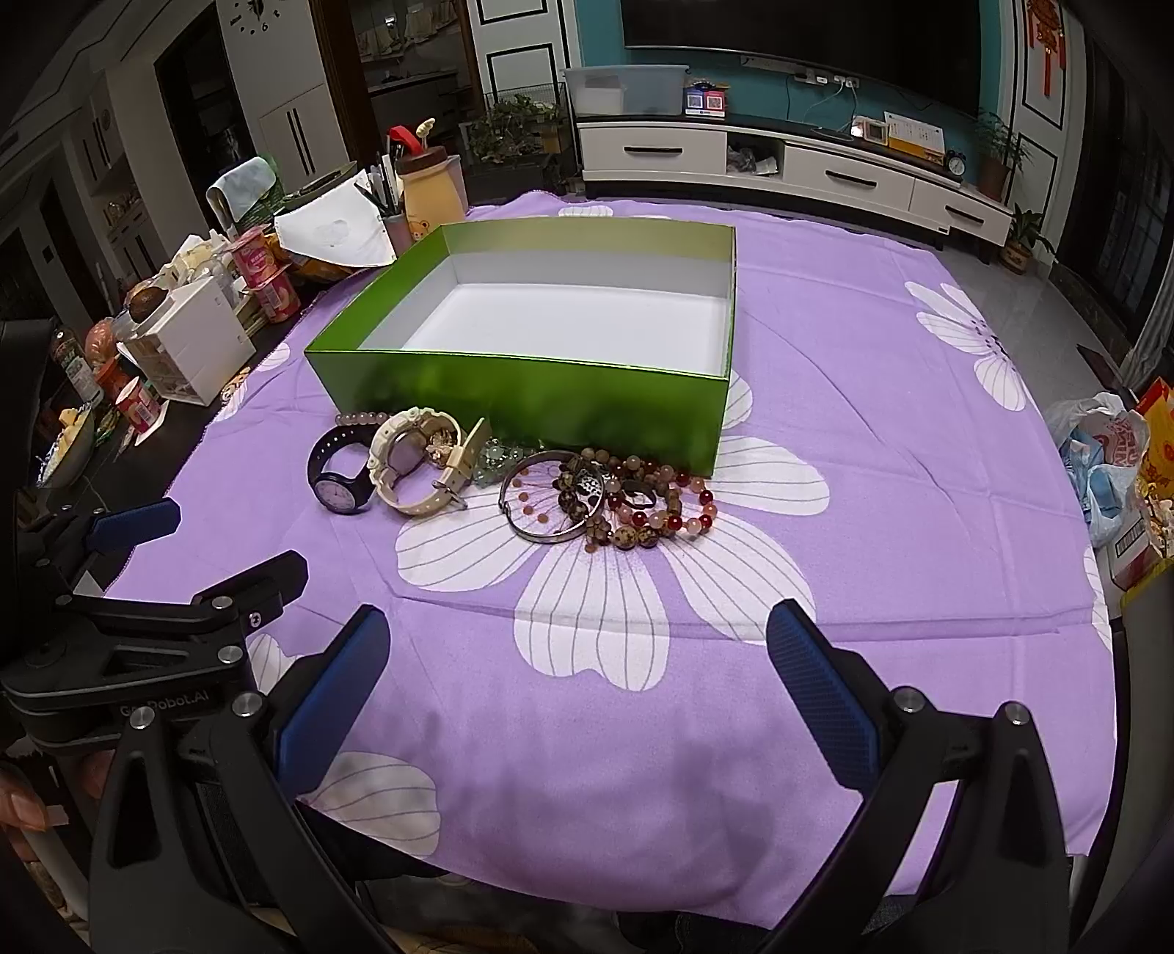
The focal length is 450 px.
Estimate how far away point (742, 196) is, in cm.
153.9
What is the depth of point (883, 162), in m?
1.175
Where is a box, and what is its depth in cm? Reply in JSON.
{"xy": [580, 332], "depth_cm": 34.8}
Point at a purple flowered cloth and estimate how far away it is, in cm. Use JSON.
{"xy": [585, 726], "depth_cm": 17.9}
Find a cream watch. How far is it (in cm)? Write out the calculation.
Pixel: (417, 435)
Edge pixels: (416, 516), (436, 411)
Apparent size = √((436 − 416)² + (516 − 411)²) = 107 px
Real size ≈ 6.4 cm
Depth = focal length × real size ÷ apparent size = 450 × 6.4 ÷ 107 = 26.9 cm
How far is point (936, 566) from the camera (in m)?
0.197
